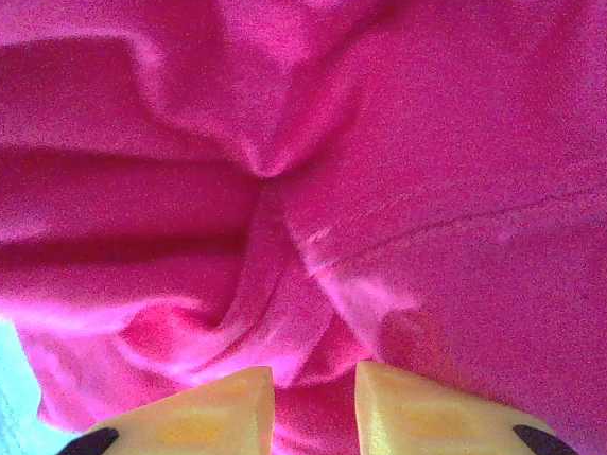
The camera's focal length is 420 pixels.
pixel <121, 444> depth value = 61 millimetres
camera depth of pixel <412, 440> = 61 millimetres
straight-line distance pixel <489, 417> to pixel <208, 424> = 47 millimetres
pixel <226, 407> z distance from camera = 72 millimetres
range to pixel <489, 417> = 66 millimetres
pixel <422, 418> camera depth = 71 millimetres
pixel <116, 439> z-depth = 63 millimetres
